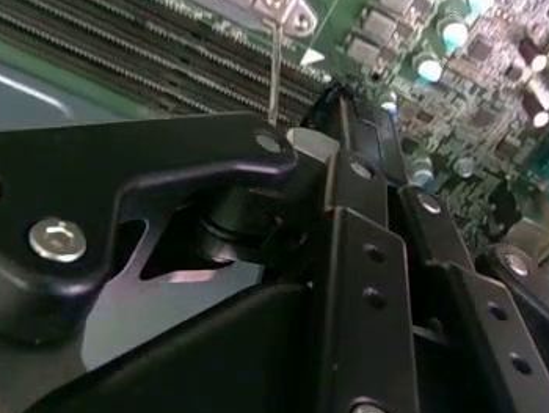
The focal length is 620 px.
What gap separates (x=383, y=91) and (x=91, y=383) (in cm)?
17.6

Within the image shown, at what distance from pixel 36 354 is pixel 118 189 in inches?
0.92

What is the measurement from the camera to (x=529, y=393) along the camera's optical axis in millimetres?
79

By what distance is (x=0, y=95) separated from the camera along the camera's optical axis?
21.4cm

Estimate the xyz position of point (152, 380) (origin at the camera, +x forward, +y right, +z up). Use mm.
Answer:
(68, -13, -18)

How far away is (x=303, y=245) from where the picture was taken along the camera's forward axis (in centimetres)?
10.6

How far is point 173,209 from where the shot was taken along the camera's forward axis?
0.325ft

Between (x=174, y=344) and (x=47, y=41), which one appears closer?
(x=174, y=344)

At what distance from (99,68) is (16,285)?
16.6 cm

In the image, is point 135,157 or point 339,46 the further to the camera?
point 339,46

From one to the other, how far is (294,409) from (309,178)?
0.055 meters

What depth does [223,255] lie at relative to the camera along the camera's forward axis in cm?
11.1

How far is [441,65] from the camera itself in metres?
0.213

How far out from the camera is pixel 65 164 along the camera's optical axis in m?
0.085

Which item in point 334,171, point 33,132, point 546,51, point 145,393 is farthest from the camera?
point 546,51

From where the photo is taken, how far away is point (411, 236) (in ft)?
0.368

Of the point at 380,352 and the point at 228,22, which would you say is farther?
the point at 228,22

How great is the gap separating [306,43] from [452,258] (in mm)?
124

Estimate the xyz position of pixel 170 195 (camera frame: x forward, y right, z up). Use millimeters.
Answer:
(96, -16, 2)

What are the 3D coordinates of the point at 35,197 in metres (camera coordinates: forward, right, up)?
(0.078, -0.029, 0.001)

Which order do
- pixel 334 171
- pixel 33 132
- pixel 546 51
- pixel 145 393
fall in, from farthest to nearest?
pixel 546 51 > pixel 334 171 > pixel 33 132 > pixel 145 393

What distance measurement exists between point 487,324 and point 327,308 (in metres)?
0.026

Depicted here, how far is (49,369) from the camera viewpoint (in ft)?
0.238
